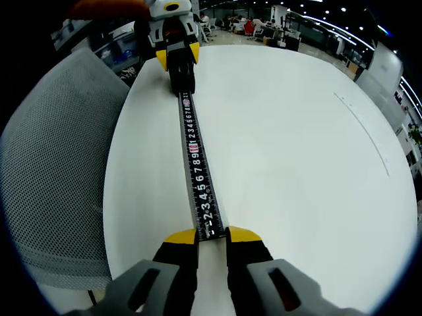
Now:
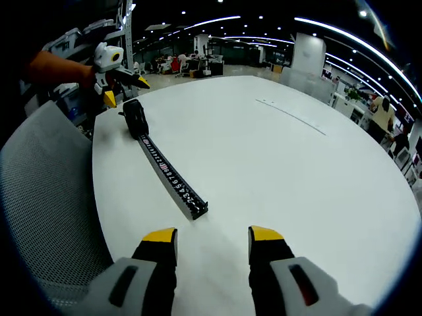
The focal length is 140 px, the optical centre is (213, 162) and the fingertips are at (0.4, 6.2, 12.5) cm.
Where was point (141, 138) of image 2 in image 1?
[182, 96]
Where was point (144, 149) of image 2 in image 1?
[180, 111]
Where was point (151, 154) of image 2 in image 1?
[185, 123]
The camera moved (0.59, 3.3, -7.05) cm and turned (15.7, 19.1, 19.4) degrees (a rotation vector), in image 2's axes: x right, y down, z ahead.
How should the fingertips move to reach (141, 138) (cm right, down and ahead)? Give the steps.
Same point in image 1: (182, 96)
Lens distortion: too large to triangulate
Depth by eye ≈ 28.2 cm
Right of the camera ≈ -16.2 cm
Down from the camera ≈ -5.5 cm
Offset = (right, down, depth) − fingertips = (-16.2, -5.5, 28.2) − (0.4, 6.2, 12.5) = (-16.6, -11.7, 15.7) cm
Between the fingers? no
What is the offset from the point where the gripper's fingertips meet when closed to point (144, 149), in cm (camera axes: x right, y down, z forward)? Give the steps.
Same point in image 1: (180, 111)
Lens distortion: too large to triangulate
Depth by eye ≈ 26.1 cm
Right of the camera ≈ -14.1 cm
Down from the camera ≈ -2.8 cm
Offset = (right, down, depth) − fingertips = (-14.1, -2.8, 26.1) − (0.4, 6.2, 12.5) = (-14.5, -9.0, 13.6) cm
Between the fingers? no
